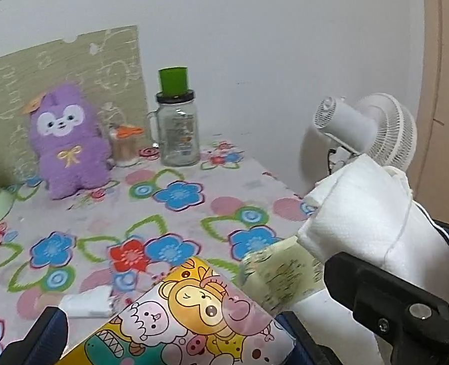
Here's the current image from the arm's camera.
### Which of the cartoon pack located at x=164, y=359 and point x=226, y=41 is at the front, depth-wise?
cartoon pack located at x=164, y=359

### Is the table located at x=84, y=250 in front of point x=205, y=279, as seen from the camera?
nope

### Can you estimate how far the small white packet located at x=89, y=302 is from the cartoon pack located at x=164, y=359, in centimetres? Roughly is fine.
25

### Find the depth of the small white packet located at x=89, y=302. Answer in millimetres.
284

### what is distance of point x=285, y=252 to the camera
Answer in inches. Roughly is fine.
10

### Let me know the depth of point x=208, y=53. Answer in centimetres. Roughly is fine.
67

